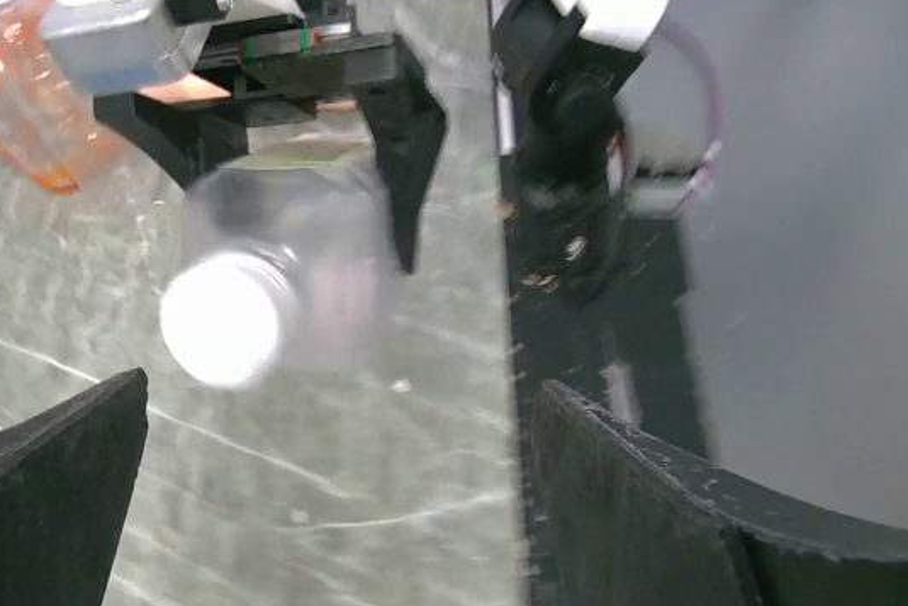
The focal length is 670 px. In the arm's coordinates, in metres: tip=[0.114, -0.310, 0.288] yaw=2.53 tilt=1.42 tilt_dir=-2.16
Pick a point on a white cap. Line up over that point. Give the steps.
White cap: pixel (229, 306)
Spot straight below the gripper: (417, 588)
Offset right in the picture ≈ -0.039 m
Offset up in the picture ≈ 0.042 m
Picture right, in the arm's axes = (cos(yaw), sin(yaw)) = (cos(2.53), sin(2.53)) = (-0.819, 0.574)
Picture up, in the arm's axes = (-sin(yaw), cos(yaw)) = (-0.574, -0.819)
Move = offset right * picture right + offset up * picture up = -0.039 * (-0.819, 0.574) + 0.042 * (-0.574, -0.819) = (0.008, -0.057) m
Target = tip + move = (0.114, -0.310) + (0.008, -0.057) = (0.122, -0.367) m
Distance to move = sqrt(0.008^2 + (-0.057)^2) = 0.058 m
Lined up already (within 0.02 m)? 0.058 >= 0.02, so no
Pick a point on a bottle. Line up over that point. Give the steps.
Bottle: pixel (31, 107)
Spot straight below the gripper: (417, 588)
Offset right in the picture ≈ -0.269 m
Offset up in the picture ≈ 0.314 m
Picture right, in the arm's axes = (cos(yaw), sin(yaw)) = (cos(2.53), sin(2.53)) = (-0.819, 0.574)
Picture up, in the arm's axes = (-sin(yaw), cos(yaw)) = (-0.574, -0.819)
Move = offset right * picture right + offset up * picture up = -0.269 * (-0.819, 0.574) + 0.314 * (-0.574, -0.819) = (0.040, -0.412) m
Target = tip + move = (0.114, -0.310) + (0.040, -0.412) = (0.154, -0.722) m
Distance to move = sqrt(0.040^2 + (-0.412)^2) = 0.414 m
Lined up already (within 0.02 m)? 0.414 >= 0.02, so no
